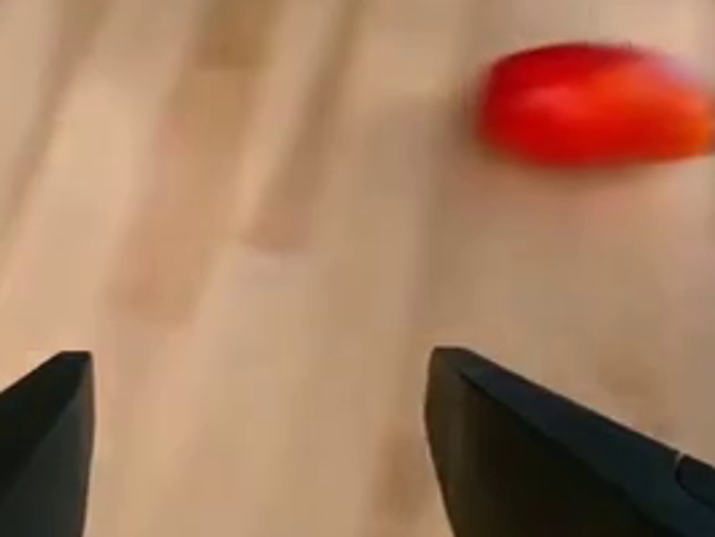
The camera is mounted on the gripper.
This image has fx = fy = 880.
What distance is the spot at pixel [41, 71] from the camera at in cm?
Roughly 40.1 centimetres.

Estimate the distance between the camera and the spot at pixel [562, 376]. In cm, please.
Estimated at 41.5 centimetres.

The spot at pixel [49, 514] is it farther from camera than the spot at pixel [489, 71]?
No

